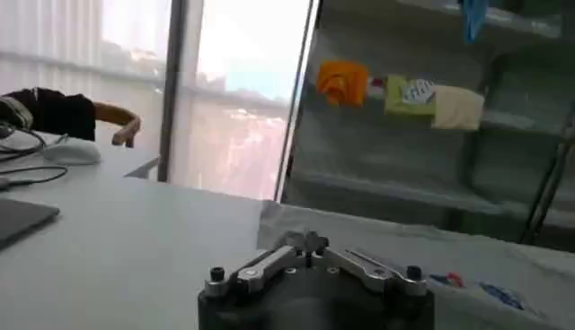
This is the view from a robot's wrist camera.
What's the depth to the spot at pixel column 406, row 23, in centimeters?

129.8

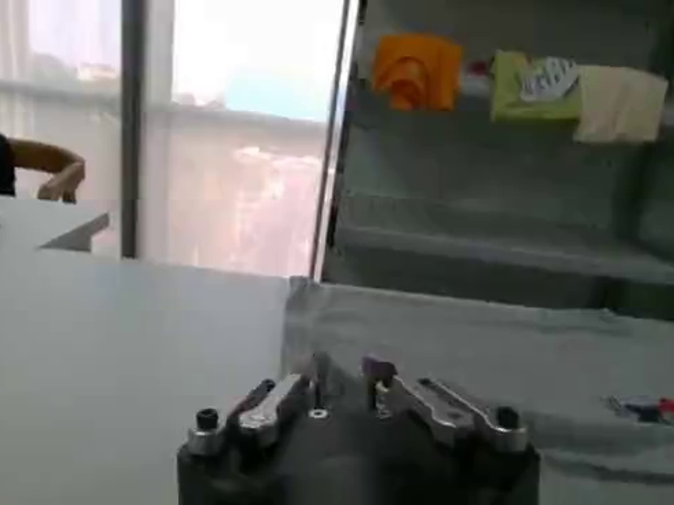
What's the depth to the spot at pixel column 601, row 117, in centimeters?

101.1

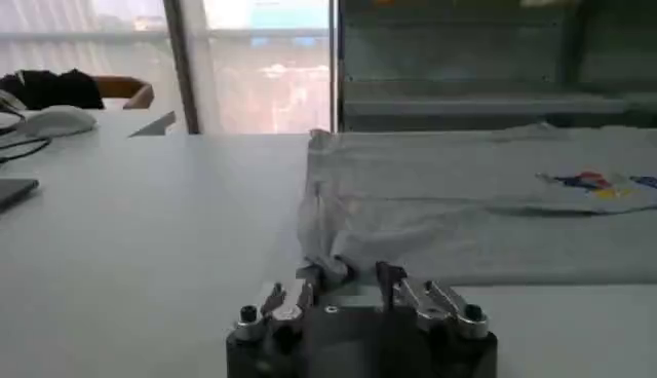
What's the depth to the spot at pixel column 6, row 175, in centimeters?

39.5

